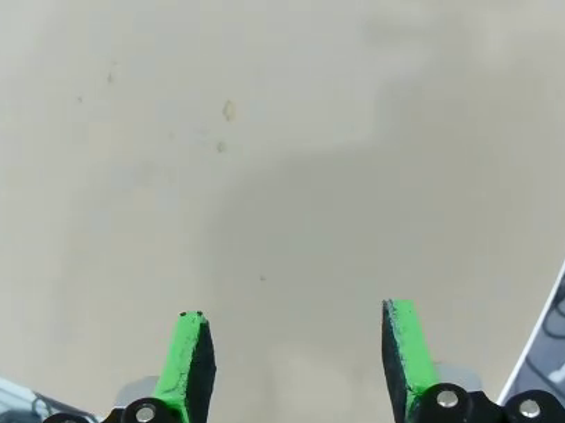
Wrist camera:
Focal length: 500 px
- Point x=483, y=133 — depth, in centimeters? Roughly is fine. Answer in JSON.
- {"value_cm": 27}
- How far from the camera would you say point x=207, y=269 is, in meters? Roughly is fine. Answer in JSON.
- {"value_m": 0.33}
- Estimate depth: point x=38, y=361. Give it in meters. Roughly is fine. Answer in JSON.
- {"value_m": 0.39}
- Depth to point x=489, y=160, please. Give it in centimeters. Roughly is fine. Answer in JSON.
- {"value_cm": 27}
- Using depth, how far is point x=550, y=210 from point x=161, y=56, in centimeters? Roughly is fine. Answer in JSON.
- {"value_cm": 25}
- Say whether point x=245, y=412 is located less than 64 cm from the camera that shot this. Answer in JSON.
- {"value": true}
